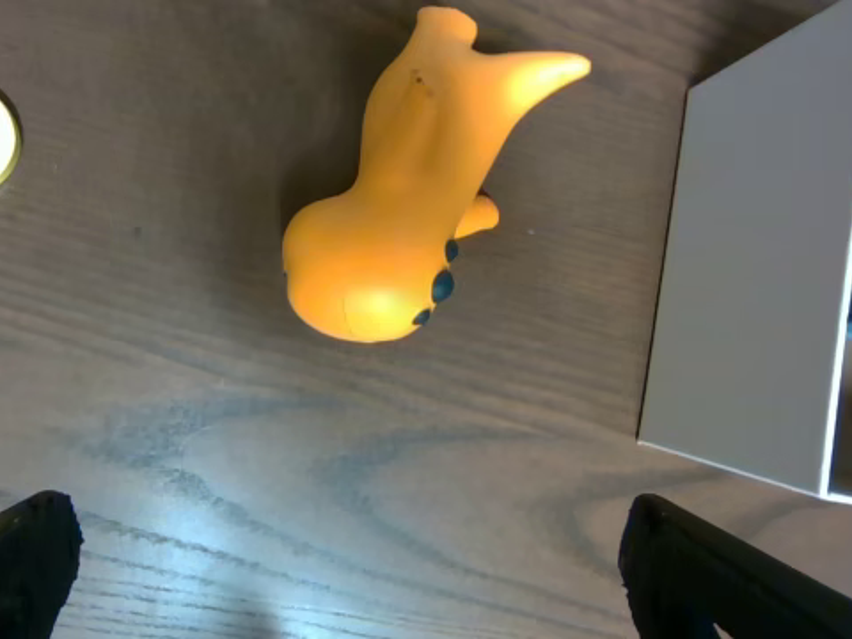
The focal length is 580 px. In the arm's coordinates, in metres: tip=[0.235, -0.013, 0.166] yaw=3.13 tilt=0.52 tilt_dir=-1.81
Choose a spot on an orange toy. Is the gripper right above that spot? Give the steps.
Orange toy: pixel (370, 238)
Where the gripper would land: (290, 409)
Error right in the image ≈ 0.025 m
Error up in the image ≈ 0.069 m
Image right, in the arm's axes = (cos(yaw), sin(yaw)) = (cos(3.13), sin(3.13)) = (-1.000, 0.012)
Image up, in the arm's axes = (-sin(yaw), cos(yaw)) = (-0.012, -1.000)
Move = error right * image right + error up * image up = 0.025 * (-1.000, 0.012) + 0.069 * (-0.012, -1.000) = (-0.026, -0.069) m
New position = tip + move = (0.235, -0.013) + (-0.026, -0.069) = (0.209, -0.082) m
Distance to move = sqrt((-0.026)^2 + (-0.069)^2) = 0.074 m
Lined up (within 0.02 m)? 0.074 >= 0.02, so no
